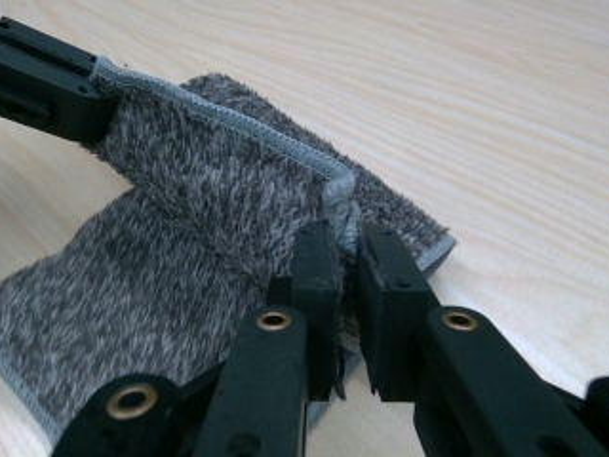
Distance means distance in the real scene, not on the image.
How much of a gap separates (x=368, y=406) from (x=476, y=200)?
0.388ft

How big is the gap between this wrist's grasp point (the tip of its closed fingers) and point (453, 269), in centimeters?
9.5

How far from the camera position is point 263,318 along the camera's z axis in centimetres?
7.1

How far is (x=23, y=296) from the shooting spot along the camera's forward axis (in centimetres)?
16.5

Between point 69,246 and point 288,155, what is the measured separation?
0.132 m

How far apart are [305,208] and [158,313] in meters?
0.095

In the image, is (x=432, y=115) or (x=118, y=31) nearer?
(x=432, y=115)

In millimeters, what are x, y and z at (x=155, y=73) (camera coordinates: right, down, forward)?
(-107, -111, 295)

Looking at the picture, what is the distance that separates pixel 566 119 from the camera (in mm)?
247

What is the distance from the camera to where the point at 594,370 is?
0.516ft

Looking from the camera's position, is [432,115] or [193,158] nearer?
[193,158]

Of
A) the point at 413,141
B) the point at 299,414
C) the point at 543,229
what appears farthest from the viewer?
the point at 413,141

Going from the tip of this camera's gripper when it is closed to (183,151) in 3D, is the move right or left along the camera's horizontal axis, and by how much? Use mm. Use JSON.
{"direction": "left", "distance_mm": 45}

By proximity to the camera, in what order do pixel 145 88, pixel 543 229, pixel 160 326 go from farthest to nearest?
pixel 543 229 → pixel 160 326 → pixel 145 88

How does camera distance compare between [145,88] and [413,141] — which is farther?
[413,141]

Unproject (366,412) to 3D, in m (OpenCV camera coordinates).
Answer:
(0.023, 0.068, 0.152)

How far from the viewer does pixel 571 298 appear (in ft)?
0.577

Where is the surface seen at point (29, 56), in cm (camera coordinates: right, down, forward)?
(-8.9, -5.6, 13.3)

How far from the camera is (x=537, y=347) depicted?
16.4 cm

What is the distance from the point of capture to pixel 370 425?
0.489 ft

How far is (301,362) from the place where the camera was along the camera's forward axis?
61mm

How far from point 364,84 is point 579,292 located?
0.578ft

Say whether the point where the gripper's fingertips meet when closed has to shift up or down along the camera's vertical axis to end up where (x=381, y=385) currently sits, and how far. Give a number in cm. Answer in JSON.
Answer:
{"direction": "down", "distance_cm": 2.1}

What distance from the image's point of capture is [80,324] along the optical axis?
160 mm

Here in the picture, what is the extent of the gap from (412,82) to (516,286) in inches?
6.14

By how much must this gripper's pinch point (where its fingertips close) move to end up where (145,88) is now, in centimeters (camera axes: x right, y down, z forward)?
(-5.7, -5.0, 1.1)

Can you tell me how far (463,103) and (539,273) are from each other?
0.124m
